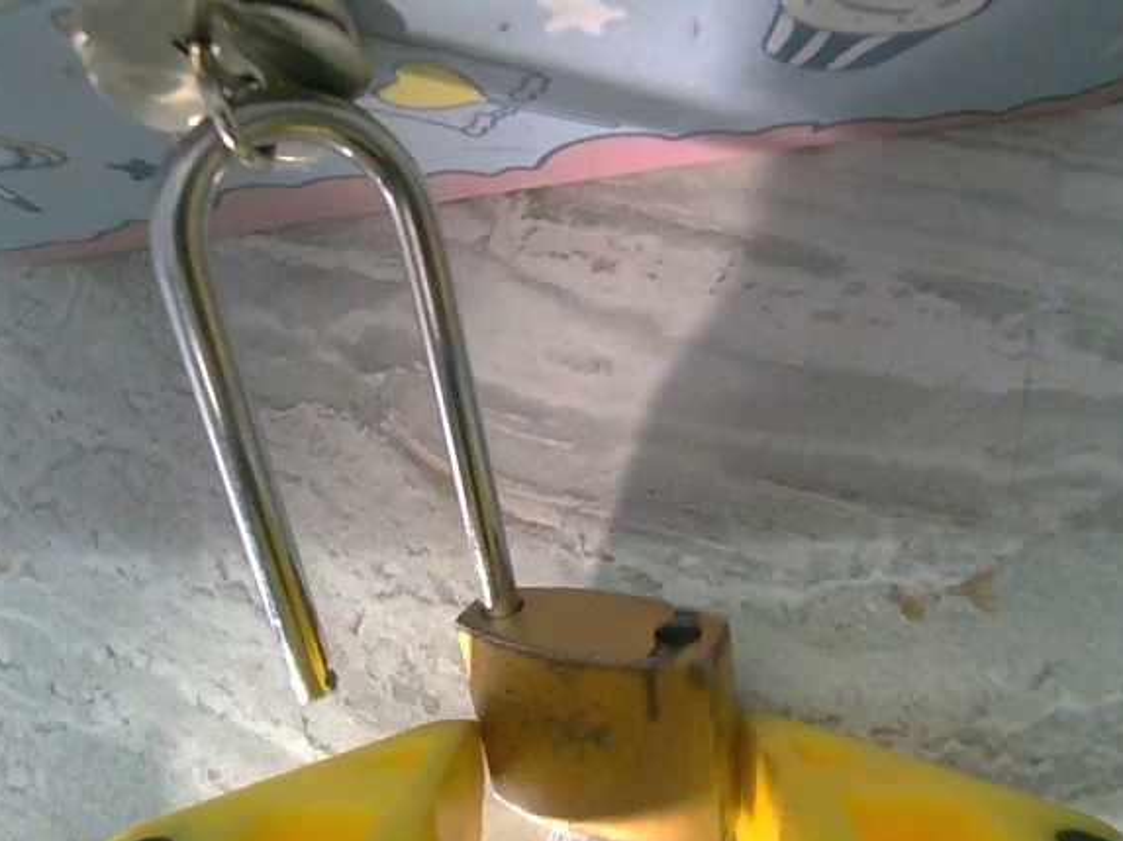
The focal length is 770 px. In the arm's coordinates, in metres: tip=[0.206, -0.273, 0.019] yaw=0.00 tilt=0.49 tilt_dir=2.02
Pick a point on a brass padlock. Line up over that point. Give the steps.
Brass padlock: at (598, 691)
Going straight down, the gripper lands at: (604, 761)
Offset right in the image ≈ 0.002 m
Offset up in the image ≈ 0.012 m
Image right, in the arm's axes = (cos(yaw), sin(yaw)) = (cos(0.00), sin(0.00)) = (1.000, 0.000)
Image up, in the arm's axes = (-sin(yaw), cos(yaw)) = (0.000, 1.000)
Move = offset right × image right + offset up × image up = 0.002 × (1.000, 0.000) + 0.012 × (0.000, 1.000) = (0.002, 0.012) m
Goal = tip + move = (0.206, -0.273) + (0.002, 0.012) = (0.208, -0.261) m
Distance to move = √(0.002² + 0.012²) = 0.012 m
Lined up before the move (within 0.02 m)? 0.012 < 0.02, so yes
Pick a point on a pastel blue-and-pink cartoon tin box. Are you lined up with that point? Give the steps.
Pastel blue-and-pink cartoon tin box: at (508, 93)
Going straight down, the gripper lands at: (604, 761)
Offset right in the image ≈ -0.004 m
Offset up in the image ≈ 0.071 m
Image right, in the arm's axes = (cos(yaw), sin(yaw)) = (cos(0.00), sin(0.00)) = (1.000, 0.000)
Image up, in the arm's axes = (-sin(yaw), cos(yaw)) = (0.000, 1.000)
Move = offset right × image right + offset up × image up = -0.004 × (1.000, 0.000) + 0.071 × (0.000, 1.000) = (-0.004, 0.071) m
Goal = tip + move = (0.206, -0.273) + (-0.004, 0.071) = (0.202, -0.202) m
Distance to move = √((-0.004)² + 0.071²) = 0.071 m
Lined up (within 0.02 m)? 0.071 ≥ 0.02, so no
